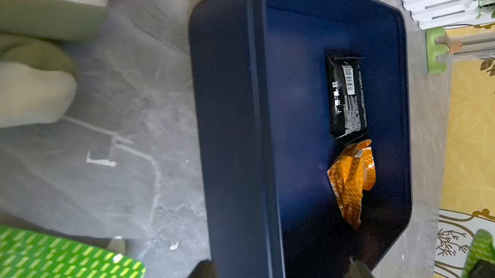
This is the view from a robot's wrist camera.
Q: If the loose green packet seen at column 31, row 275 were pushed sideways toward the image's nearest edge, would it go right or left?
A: left
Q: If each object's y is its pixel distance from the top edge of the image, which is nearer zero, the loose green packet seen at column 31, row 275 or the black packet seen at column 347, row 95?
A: the black packet
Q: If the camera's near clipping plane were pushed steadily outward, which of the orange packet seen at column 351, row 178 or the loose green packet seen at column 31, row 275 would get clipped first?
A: the loose green packet
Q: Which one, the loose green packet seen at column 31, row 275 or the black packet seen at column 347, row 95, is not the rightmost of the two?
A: the loose green packet
